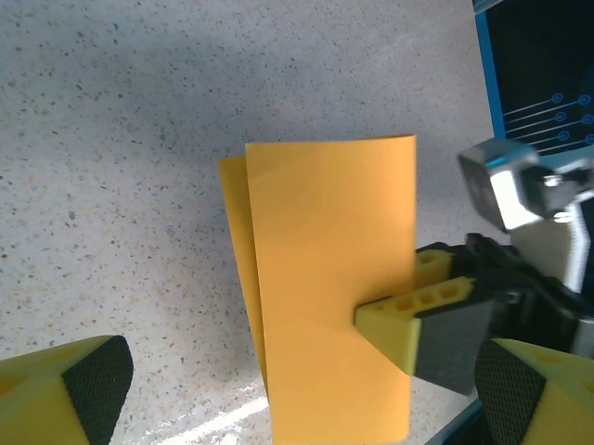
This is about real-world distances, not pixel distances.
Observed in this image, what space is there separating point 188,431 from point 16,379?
0.733 feet

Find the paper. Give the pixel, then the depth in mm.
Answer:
(325,269), 190 mm

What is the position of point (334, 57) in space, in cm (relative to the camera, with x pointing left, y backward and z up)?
(-4.3, -41.4, 19.0)

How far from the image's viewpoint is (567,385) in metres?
0.065

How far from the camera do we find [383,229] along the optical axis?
0.186 meters

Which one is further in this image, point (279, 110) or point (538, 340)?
point (279, 110)

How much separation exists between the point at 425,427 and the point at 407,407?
0.269 m

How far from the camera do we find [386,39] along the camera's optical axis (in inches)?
19.26

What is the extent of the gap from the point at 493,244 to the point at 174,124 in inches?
9.46

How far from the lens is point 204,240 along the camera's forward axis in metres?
0.284

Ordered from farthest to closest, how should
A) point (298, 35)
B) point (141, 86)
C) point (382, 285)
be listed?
point (298, 35), point (141, 86), point (382, 285)

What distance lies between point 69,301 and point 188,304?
0.078 meters

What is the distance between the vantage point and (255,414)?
0.963 feet

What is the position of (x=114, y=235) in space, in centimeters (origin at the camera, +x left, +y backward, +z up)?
(12.3, -24.2, -0.9)

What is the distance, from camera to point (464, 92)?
0.629 m

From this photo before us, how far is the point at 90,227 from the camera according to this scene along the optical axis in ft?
0.767

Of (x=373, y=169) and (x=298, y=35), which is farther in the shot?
(x=298, y=35)

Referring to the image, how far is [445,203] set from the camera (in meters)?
0.537
